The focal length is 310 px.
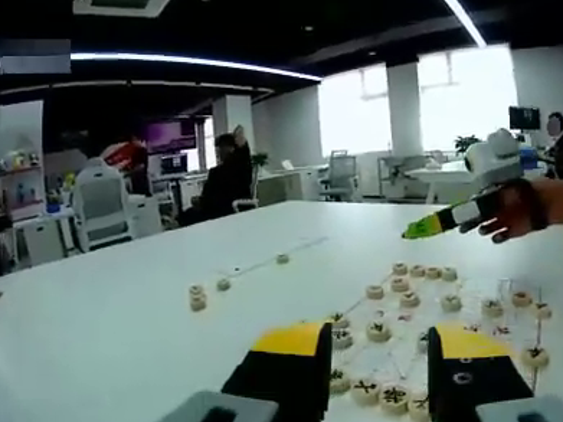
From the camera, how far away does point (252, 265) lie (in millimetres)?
642

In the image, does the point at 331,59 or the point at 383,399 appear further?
the point at 331,59

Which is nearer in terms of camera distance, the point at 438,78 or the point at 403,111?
the point at 438,78

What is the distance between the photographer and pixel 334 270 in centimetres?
55.0

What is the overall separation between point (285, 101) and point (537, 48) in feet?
17.270

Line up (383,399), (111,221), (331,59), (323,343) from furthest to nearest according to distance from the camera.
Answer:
(331,59)
(111,221)
(383,399)
(323,343)

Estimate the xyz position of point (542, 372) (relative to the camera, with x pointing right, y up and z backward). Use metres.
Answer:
(0.220, -0.160, -0.173)

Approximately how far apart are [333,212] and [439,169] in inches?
68.26

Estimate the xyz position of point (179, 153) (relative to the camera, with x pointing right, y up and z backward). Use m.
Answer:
(-1.200, 0.617, -3.323)

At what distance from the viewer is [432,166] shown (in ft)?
8.385

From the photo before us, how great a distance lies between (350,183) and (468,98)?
7.680 ft

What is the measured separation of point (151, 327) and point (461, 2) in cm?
363.2

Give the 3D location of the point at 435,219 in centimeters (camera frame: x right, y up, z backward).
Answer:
(18.5, -1.3, -33.5)

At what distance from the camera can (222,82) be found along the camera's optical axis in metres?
5.914

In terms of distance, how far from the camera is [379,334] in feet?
1.020

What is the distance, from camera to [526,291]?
0.310 m

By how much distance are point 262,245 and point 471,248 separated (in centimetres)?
50.0

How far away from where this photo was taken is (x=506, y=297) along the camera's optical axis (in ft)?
1.038

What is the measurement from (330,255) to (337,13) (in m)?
3.850

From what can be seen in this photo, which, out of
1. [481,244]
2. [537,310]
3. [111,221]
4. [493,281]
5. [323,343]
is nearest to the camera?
[323,343]

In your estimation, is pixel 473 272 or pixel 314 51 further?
pixel 314 51

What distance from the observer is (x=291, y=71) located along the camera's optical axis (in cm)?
537.3

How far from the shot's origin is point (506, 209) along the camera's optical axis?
316 mm
